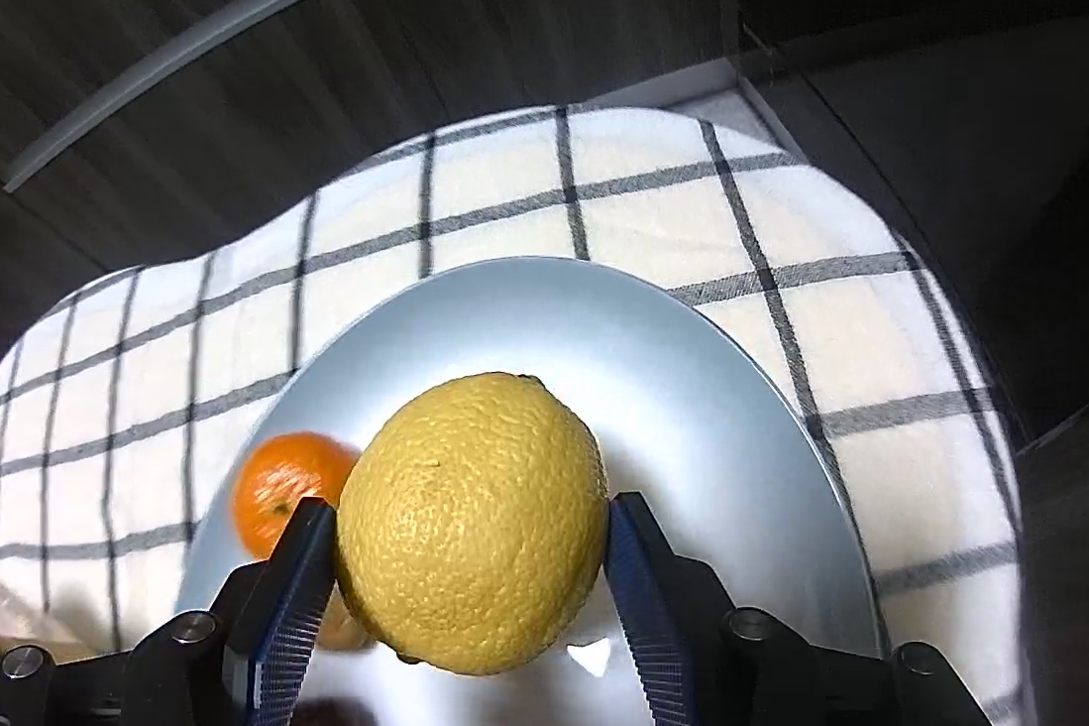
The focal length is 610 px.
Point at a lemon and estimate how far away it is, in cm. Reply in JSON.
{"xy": [473, 513], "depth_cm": 9.8}
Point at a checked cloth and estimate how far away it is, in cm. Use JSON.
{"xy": [99, 441], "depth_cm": 27.2}
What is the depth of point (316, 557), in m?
0.102
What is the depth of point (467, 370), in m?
0.207
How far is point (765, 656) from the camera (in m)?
0.067
